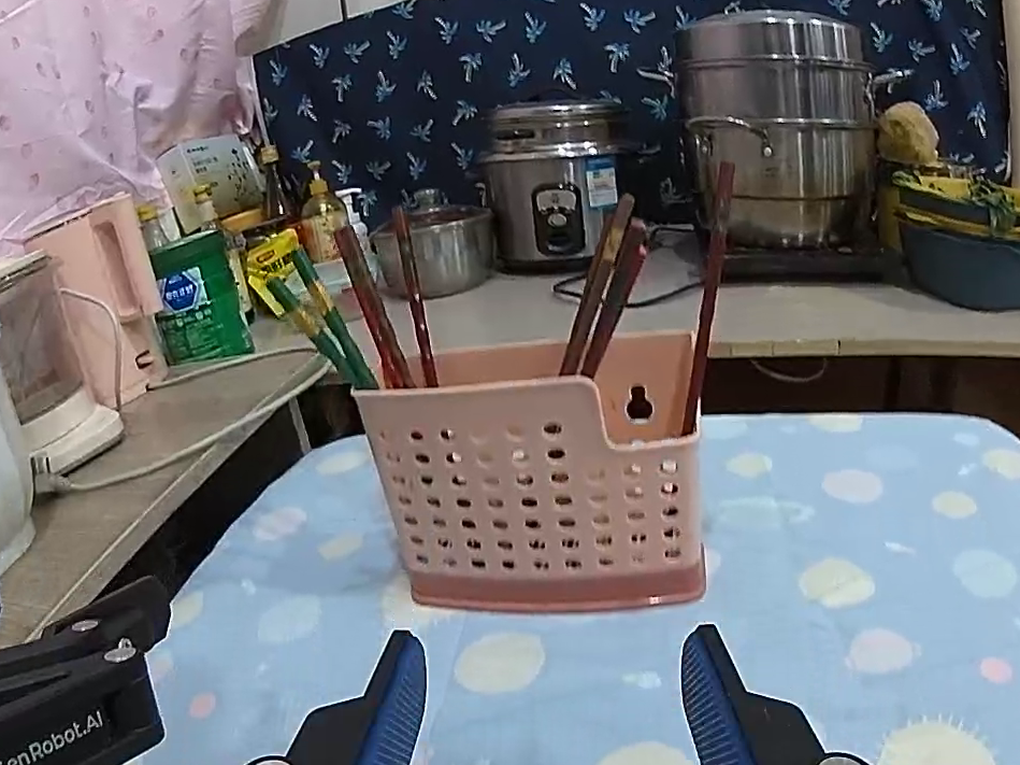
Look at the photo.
Question: In the real world, how wide is the pink perforated utensil holder?
1) 106.3 centimeters 2) 32.0 centimeters 3) 58.4 centimeters 4) 17.6 centimeters
Answer: 4

Question: Which one is farther, camera-wise: the green canister or the dark chopstick located at 724,170?
1) the green canister 2) the dark chopstick
Answer: 1

